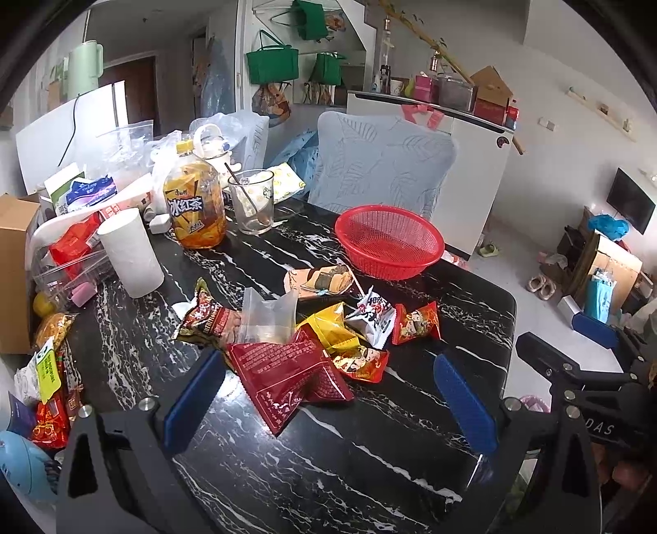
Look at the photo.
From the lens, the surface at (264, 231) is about 18.7 inches away.
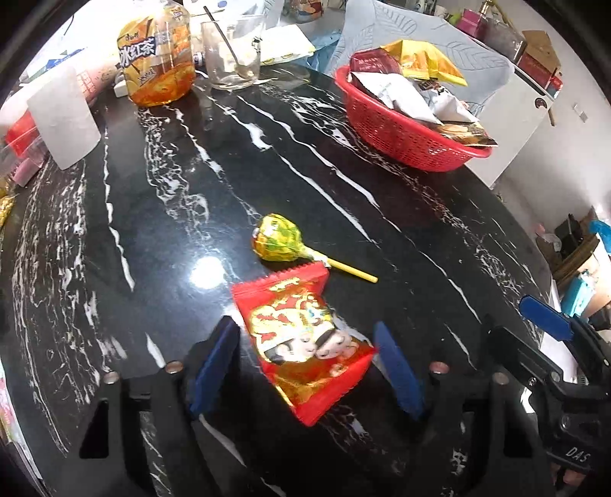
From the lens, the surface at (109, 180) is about 6.2 inches away.
